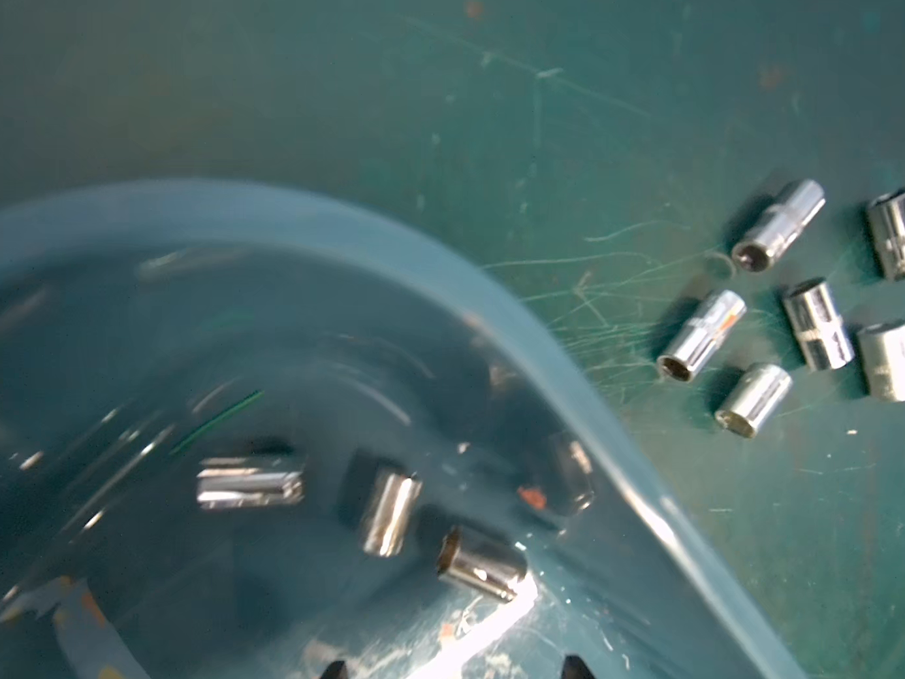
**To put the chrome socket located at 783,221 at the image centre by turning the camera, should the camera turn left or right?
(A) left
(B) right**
(B) right

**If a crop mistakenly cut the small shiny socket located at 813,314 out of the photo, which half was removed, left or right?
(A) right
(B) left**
(A) right

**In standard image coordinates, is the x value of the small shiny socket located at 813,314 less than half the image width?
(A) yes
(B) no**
(B) no

